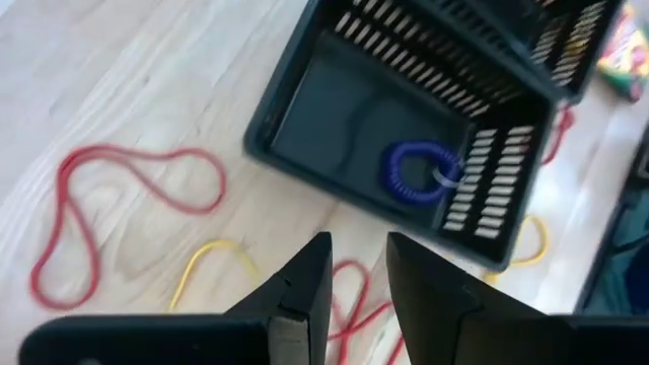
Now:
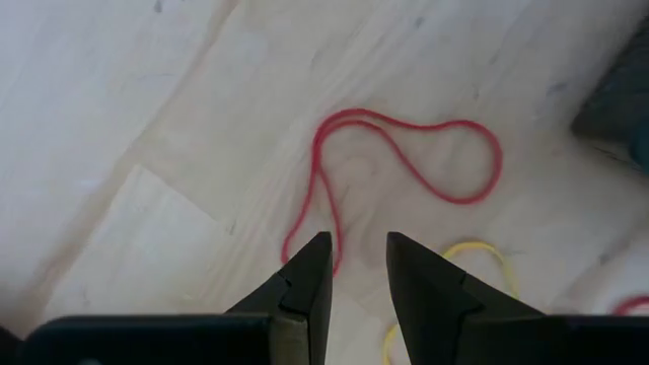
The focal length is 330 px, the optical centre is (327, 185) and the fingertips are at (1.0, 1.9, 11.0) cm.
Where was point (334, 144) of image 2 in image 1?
[80, 175]
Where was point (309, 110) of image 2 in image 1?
[52, 149]
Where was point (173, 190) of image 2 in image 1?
out of view
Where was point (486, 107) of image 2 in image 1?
[207, 140]
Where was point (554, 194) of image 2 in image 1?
[268, 197]
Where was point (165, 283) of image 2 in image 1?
out of view
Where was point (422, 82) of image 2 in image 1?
[154, 123]
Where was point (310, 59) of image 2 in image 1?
[49, 107]
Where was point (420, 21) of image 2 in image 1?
[147, 79]
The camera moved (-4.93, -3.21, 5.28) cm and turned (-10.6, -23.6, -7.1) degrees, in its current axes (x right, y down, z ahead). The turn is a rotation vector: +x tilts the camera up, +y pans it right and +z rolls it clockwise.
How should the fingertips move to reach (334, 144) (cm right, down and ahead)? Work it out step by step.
In image 1: (80, 175)
Lens distortion: small
Without the rotation = (80, 175) rotated by (10.6, 23.6, 7.1) degrees = (252, 101)
Disparity in x = 252 - 334 = -82 px
Pixels from centre = 252 - 327 = -75 px
Depth = (focal length * move right - pixels from centre * move ahead) / disparity = (330 * (-4.93) - (-75) * 5.28) / (-82) = (-1626.9 - (-396)) / (-82) = -1230.9 / (-82) = 15.0 cm
Right of the camera = (x - centre x) * depth / focal length = (334 - 327) * 15.0 / 330 = 0.3 cm
Down from the camera = (y - centre y) * depth / focal length = (144 - 185) * 15.0 / 330 = -1.9 cm
Offset = (right, down, depth) - fingertips = (0.3, -1.9, 15.0) - (1.0, 1.9, 11.0) = (-0.7, -3.8, 4.0) cm
Between the fingers? no
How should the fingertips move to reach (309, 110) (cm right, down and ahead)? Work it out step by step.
In image 1: (52, 149)
Lens distortion: small
Without the rotation = (52, 149) rotated by (10.6, 23.6, 7.1) degrees = (233, 78)
Disparity in x = 233 - 309 = -76 px
Pixels from centre = 233 - 327 = -94 px
Depth = (focal length * move right - pixels from centre * move ahead) / disparity = (330 * (-4.93) - (-94) * 5.28) / (-76) = (-1626.9 - (-496.32)) / (-76) = -1130.58 / (-76) = 14.9 cm
Right of the camera = (x - centre x) * depth / focal length = (309 - 327) * 14.9 / 330 = -0.8 cm
Down from the camera = (y - centre y) * depth / focal length = (110 - 185) * 14.9 / 330 = -3.4 cm
Offset = (right, down, depth) - fingertips = (-0.8, -3.4, 14.9) - (1.0, 1.9, 11.0) = (-1.8, -5.3, 3.9) cm
Between the fingers? no
